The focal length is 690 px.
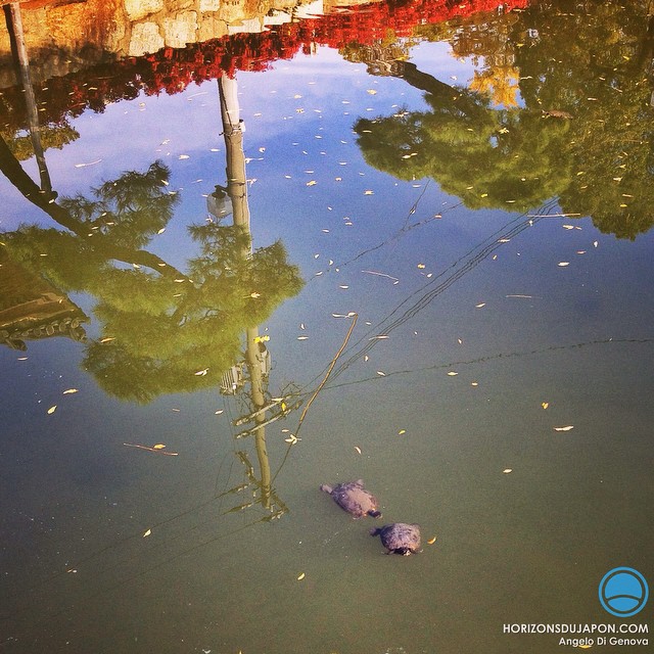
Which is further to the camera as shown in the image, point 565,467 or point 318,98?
point 318,98

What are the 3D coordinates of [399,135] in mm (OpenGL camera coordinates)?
(816, 2170, -7820)

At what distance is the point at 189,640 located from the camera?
2949mm

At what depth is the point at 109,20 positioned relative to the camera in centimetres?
1035

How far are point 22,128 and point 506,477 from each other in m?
7.19

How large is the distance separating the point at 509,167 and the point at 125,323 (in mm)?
4211

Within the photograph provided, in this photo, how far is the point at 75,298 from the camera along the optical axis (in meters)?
5.35

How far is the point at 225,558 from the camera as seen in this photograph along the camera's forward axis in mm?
3297

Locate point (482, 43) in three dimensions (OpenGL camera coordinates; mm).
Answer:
(2463, 4482, -10914)

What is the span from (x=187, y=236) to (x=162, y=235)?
0.76ft

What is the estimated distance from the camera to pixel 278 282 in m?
5.40

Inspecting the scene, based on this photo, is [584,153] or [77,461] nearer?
[77,461]

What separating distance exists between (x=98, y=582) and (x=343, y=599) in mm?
1142

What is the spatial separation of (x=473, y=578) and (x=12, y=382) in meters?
3.14

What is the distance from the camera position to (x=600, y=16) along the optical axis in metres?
11.7

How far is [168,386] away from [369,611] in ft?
6.83

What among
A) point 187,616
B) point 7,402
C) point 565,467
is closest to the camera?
point 187,616

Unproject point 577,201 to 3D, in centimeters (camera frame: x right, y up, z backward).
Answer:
(230, 115, -634)

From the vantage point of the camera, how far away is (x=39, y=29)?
32.1ft

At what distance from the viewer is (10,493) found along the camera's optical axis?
3695 mm

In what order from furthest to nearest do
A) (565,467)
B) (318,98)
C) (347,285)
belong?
(318,98) > (347,285) > (565,467)

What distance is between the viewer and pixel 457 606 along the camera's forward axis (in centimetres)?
302

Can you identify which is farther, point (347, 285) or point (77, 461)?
point (347, 285)
